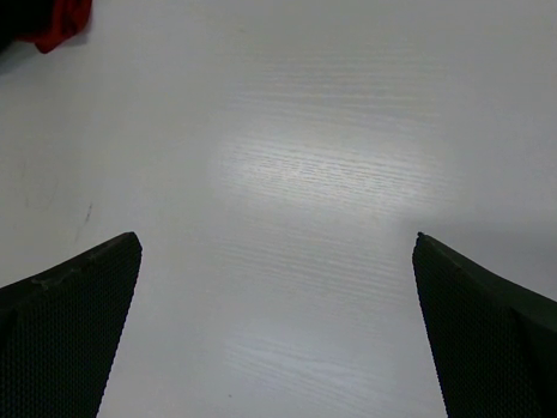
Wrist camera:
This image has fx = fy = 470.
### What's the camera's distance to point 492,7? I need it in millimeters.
317 millimeters

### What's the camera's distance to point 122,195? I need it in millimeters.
461 millimeters

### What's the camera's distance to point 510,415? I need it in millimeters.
84 millimeters

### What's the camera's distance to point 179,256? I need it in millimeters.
435 millimeters

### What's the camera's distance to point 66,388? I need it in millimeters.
107 millimeters

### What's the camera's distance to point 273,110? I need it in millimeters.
390 millimeters

